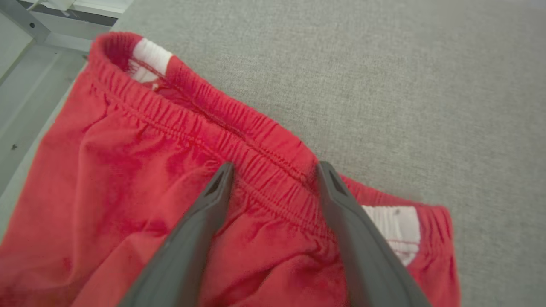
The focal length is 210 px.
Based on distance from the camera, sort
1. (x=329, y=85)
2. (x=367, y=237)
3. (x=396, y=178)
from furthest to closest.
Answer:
(x=329, y=85) → (x=396, y=178) → (x=367, y=237)

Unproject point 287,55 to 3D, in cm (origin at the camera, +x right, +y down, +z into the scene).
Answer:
(1.0, -7.7, 14.6)

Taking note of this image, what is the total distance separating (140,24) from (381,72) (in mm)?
191

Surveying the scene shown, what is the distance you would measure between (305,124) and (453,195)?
9.3 cm

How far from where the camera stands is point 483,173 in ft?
0.377

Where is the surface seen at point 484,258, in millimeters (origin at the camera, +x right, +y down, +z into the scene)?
(108, 49, 99)

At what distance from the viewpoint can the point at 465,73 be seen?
0.457 ft

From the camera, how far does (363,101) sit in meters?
0.134

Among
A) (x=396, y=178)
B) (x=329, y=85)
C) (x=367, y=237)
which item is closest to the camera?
(x=367, y=237)

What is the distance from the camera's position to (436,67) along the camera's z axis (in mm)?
142

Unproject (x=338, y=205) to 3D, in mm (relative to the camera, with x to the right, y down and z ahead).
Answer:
(26, 17, 84)

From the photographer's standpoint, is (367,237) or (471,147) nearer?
(367,237)

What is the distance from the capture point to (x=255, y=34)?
0.502 feet

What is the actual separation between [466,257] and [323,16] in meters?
0.183

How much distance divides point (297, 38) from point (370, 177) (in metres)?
0.113

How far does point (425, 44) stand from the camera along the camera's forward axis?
14.9cm

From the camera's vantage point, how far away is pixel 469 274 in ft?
0.318

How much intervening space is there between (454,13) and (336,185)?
0.194m

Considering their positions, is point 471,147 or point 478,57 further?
point 478,57

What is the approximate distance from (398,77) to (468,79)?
0.165 feet

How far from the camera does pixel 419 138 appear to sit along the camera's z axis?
0.125 m

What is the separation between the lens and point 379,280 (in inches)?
2.29

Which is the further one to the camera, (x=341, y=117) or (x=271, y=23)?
(x=271, y=23)
